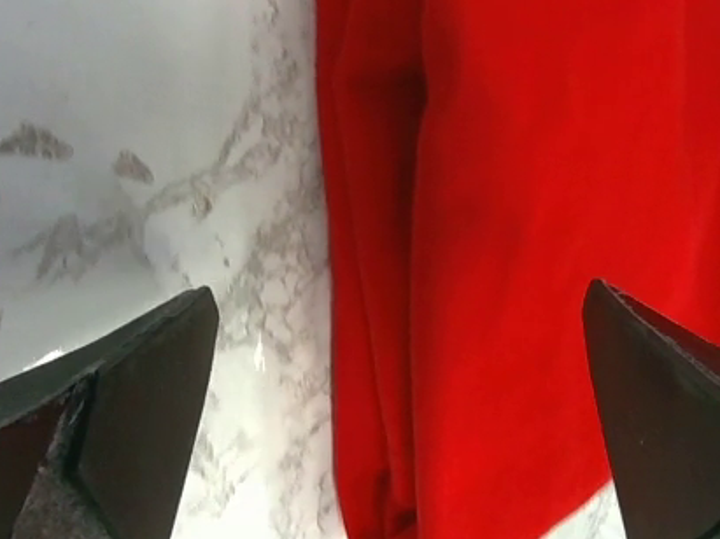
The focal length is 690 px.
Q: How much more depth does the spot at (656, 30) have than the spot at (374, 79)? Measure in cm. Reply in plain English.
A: Just about 3 centimetres.
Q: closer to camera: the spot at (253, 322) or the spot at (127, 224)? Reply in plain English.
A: It's the spot at (127, 224).
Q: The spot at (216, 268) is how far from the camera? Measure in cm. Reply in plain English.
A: 17 centimetres from the camera.
